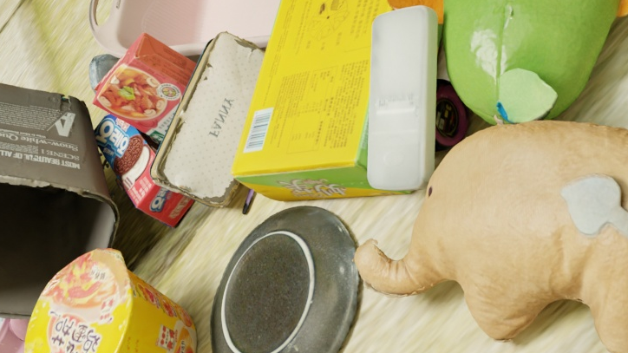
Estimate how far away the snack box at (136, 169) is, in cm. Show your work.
Edges: (101, 119), (179, 224)
True size ≈ 15.3 cm
Size in the image = √((179 - 101)² + (224 - 119)²) = 131 px
Focal length ≈ 800 px
Depth = focal length × true size / size in the image = 800 × 15.3 / 131 = 93.4 cm
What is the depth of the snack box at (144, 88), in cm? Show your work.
Edges: (170, 47), (124, 120)
True size ≈ 9.6 cm
Size in the image = √((170 - 124)² + (120 - 47)²) = 86 px
Depth = focal length × true size / size in the image = 800 × 9.6 / 86 = 89.3 cm
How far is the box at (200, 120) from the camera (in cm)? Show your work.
Edges: (251, 42), (184, 195)
True size ≈ 17.1 cm
Size in the image = √((251 - 184)² + (195 - 42)²) = 167 px
Depth = focal length × true size / size in the image = 800 × 17.1 / 167 = 81.9 cm
